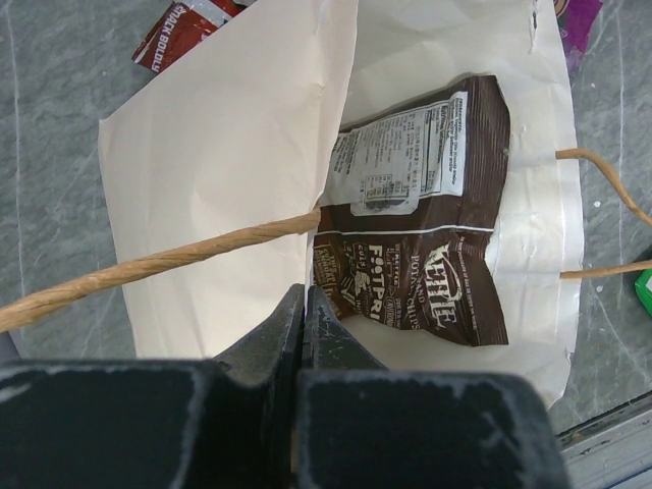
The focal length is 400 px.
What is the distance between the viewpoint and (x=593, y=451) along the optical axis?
44.9cm

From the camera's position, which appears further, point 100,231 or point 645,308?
point 645,308

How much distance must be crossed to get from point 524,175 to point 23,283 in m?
0.460

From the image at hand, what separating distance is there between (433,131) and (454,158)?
0.018 meters

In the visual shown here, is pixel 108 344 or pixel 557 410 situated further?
pixel 557 410

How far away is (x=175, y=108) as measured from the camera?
0.234 m

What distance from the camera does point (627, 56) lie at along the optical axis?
1.441ft

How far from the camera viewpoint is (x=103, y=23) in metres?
0.397

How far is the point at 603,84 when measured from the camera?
43.8 cm

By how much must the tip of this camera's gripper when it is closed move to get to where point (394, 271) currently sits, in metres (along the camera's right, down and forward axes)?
(0.038, -0.005, 0.077)

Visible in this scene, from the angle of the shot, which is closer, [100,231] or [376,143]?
[376,143]

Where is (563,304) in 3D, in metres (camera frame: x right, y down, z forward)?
(0.142, 0.034, 0.235)

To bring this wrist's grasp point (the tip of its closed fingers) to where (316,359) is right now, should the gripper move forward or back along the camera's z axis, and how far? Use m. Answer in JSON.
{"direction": "back", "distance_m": 0.068}

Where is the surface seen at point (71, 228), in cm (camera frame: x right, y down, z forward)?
(-25.7, -1.9, 40.1)

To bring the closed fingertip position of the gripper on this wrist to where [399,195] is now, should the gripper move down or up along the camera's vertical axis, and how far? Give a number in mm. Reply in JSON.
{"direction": "up", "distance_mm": 48}

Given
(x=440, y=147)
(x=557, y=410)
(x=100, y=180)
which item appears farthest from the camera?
(x=557, y=410)

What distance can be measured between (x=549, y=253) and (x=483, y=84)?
0.345 ft

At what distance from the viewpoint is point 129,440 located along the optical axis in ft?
0.100

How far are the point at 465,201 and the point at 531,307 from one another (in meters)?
0.080

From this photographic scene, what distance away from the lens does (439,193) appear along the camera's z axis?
0.210 m

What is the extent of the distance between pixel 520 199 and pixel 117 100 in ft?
1.262

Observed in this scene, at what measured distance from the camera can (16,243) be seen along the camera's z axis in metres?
0.398

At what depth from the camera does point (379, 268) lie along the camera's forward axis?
0.234 m

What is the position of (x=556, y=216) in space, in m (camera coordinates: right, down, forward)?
(0.137, -0.018, 0.234)

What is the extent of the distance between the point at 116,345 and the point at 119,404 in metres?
0.434

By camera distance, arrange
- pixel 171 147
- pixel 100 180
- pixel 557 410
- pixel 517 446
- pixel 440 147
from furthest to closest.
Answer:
pixel 557 410 → pixel 100 180 → pixel 171 147 → pixel 440 147 → pixel 517 446

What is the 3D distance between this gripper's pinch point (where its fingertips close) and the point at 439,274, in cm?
8.9
